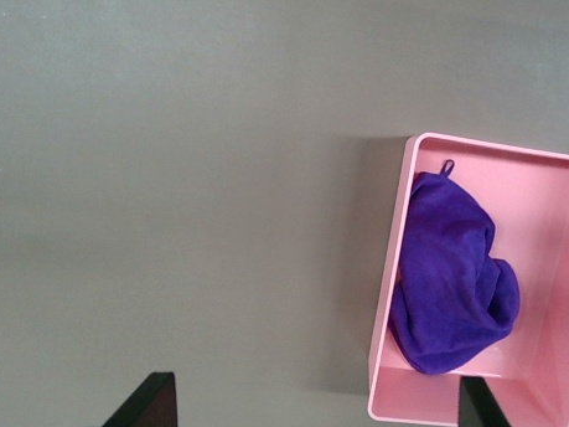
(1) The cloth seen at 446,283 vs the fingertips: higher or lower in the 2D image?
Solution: higher
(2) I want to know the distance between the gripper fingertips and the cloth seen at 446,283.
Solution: about 16.9 in
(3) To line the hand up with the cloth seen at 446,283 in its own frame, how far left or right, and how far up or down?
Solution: right: 4.9 in / down: 2.9 in
